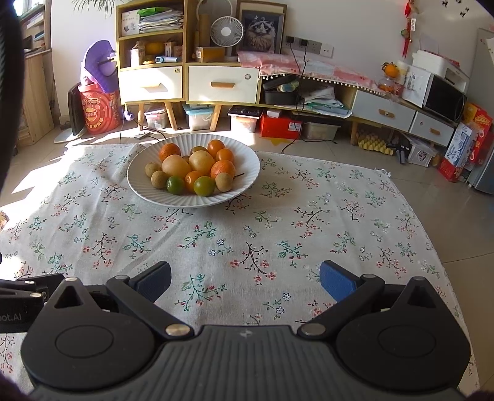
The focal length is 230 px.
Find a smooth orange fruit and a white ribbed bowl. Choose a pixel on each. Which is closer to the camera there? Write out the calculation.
Smooth orange fruit: pixel (223, 166), depth ≈ 32.3 cm
White ribbed bowl: pixel (247, 163), depth ≈ 36.3 cm
Depths: 32.3 < 36.3
Closer: smooth orange fruit
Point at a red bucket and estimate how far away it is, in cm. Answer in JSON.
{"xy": [100, 106], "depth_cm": 108.5}
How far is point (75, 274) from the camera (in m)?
0.216
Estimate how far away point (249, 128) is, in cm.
123.3
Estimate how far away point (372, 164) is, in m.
1.161
